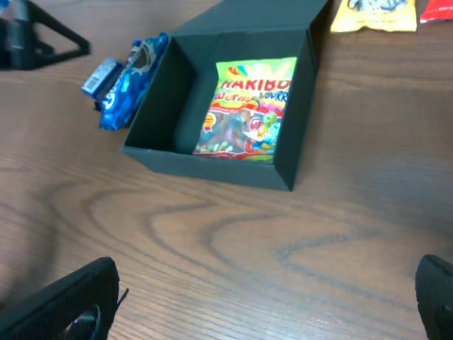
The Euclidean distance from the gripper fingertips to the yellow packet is 431 mm.
